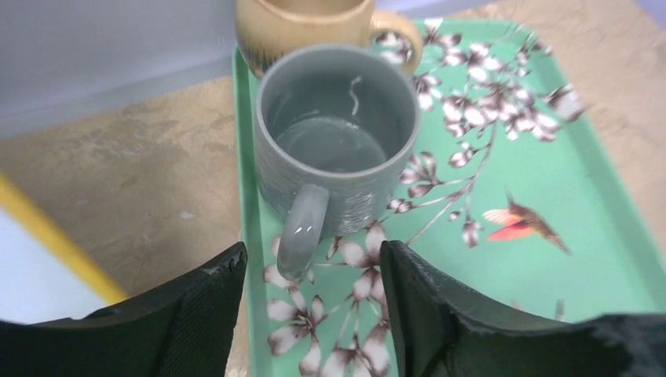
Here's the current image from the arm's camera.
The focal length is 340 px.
[request] So if I just push forward from here, do I pass within 1 in of the mug at pixel (338, 114)? Yes or no?
[reply] Yes.
[request] How much farther forward along the tool axis is the mug at pixel (338, 114) than the fingertips? (Unit: inches)
[reply] Something like 4.4 in.
[request] What's the distance from my viewpoint to the tray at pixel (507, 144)? (Unit: inches)
[reply] Its depth is about 11.7 in.
[request] Quick one: is the tray leftward of the tool tip? Yes or no?
[reply] No.
